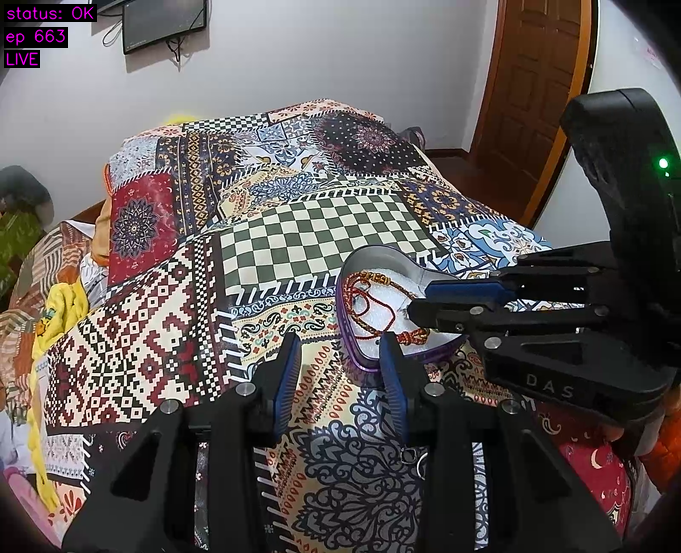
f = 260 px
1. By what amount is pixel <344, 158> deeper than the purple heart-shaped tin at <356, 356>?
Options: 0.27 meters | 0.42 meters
0.42 meters
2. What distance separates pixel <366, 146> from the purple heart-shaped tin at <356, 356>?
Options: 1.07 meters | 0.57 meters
0.57 meters
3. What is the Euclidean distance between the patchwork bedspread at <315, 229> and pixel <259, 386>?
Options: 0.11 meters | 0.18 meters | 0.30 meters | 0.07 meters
0.18 meters
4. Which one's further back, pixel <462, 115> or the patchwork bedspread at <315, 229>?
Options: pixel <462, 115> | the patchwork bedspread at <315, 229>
pixel <462, 115>
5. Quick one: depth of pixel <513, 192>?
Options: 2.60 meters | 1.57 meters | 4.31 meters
1.57 meters
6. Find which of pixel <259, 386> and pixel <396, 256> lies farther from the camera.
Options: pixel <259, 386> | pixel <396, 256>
pixel <396, 256>
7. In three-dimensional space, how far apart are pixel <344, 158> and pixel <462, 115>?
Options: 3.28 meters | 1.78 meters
1.78 meters
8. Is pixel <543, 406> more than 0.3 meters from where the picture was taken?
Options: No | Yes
No
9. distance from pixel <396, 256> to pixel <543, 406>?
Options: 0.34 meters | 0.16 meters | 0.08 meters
0.16 meters
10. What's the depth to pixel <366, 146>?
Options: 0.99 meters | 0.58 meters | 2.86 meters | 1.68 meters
0.58 meters
